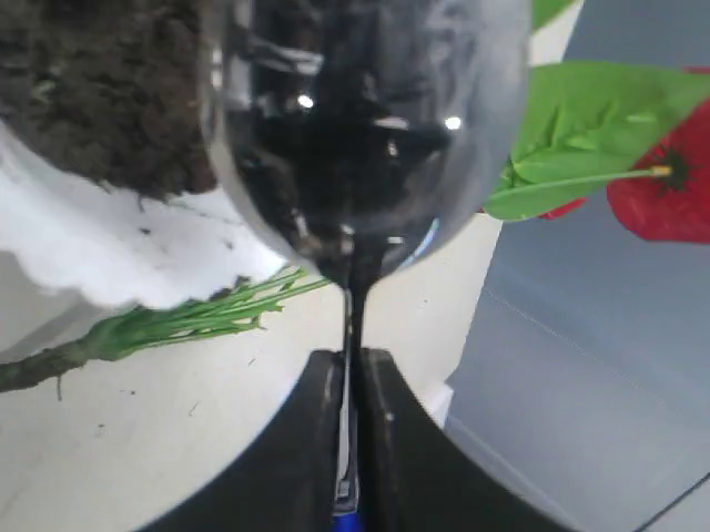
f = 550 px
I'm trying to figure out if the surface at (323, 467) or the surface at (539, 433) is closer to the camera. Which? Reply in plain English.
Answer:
The surface at (323, 467) is nearer the lens.
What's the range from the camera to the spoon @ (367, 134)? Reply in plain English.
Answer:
Depth: 9.1 cm.
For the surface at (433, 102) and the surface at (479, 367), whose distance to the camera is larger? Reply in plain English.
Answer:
The surface at (479, 367) is further away.
